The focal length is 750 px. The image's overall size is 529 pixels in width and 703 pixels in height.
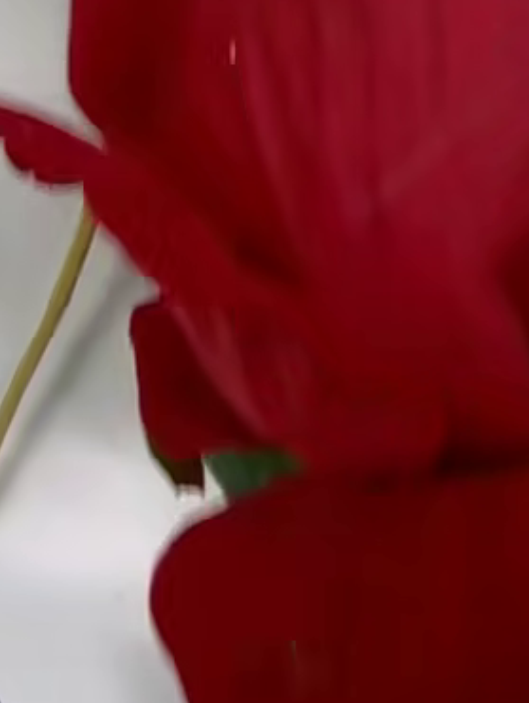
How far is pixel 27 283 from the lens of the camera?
0.118 meters

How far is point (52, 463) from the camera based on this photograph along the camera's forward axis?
0.422 ft

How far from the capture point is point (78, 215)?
0.370 feet

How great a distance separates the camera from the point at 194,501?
0.412ft

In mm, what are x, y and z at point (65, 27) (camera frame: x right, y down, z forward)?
(-27, -45, 104)

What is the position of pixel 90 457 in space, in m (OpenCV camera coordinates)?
(-0.029, 0.018, 0.127)

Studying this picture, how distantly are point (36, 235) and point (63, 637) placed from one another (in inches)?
2.97

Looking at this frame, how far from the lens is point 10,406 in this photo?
126mm

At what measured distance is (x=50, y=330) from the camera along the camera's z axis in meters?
0.120

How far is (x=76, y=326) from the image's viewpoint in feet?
0.390

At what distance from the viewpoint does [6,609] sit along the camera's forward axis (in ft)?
0.464

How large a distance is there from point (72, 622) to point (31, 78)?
0.094m

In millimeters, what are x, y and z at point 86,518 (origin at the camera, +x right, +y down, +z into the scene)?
(-30, 29, 131)

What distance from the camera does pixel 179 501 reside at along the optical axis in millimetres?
126
